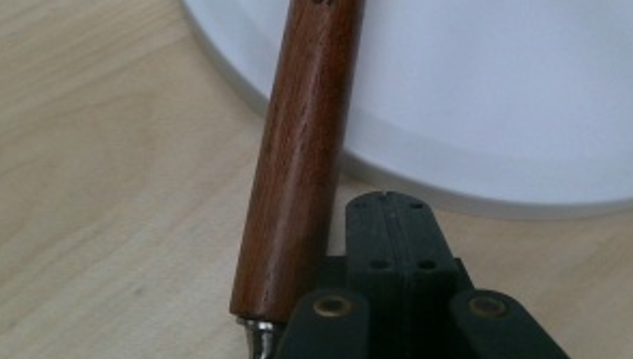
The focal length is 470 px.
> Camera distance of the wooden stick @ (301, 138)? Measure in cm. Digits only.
9
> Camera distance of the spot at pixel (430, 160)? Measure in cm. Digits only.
11
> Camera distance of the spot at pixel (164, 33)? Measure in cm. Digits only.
13
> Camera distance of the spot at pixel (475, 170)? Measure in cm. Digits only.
11
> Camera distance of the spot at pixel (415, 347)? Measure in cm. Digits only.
7
